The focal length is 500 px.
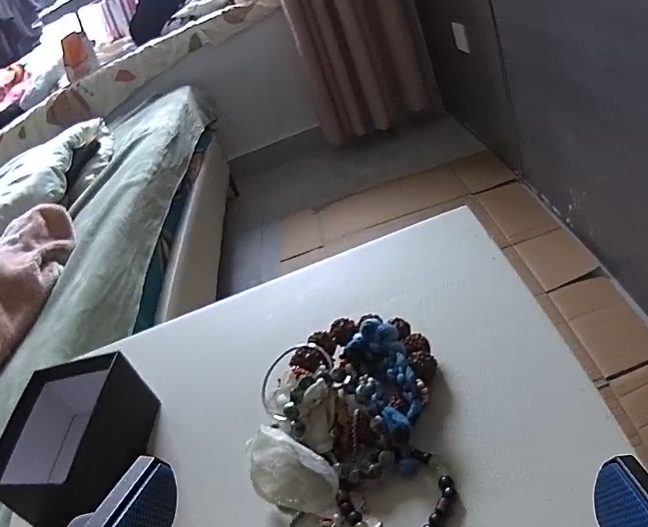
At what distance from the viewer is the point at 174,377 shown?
1.273 feet

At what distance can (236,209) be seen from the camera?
1736 millimetres

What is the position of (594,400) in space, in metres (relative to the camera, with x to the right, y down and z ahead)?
(0.143, 0.071, 0.230)

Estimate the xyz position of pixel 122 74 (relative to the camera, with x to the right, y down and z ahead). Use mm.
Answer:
(-756, -706, 1656)

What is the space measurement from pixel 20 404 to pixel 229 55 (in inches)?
62.67

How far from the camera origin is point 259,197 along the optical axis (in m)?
1.749

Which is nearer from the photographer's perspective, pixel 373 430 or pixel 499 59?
pixel 373 430

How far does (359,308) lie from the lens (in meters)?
0.370

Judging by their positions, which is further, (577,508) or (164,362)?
(164,362)

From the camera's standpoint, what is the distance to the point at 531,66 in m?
0.931

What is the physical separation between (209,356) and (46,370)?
0.469 ft

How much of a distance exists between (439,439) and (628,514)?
7.32 inches

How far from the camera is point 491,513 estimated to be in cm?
20.8

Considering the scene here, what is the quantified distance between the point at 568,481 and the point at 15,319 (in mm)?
640

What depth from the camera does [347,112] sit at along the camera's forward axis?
1.690 m

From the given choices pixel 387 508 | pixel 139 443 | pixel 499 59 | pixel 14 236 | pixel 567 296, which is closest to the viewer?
pixel 387 508

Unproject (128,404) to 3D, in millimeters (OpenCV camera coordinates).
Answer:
(-143, 97, 331)

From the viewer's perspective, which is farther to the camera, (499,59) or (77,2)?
(77,2)

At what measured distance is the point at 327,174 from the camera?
1697mm

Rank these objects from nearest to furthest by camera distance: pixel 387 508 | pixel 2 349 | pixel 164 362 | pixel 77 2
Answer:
pixel 387 508, pixel 164 362, pixel 2 349, pixel 77 2

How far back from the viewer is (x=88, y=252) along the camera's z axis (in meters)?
0.712

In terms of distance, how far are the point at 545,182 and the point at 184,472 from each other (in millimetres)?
1049

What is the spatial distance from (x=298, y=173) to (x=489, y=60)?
0.835 metres
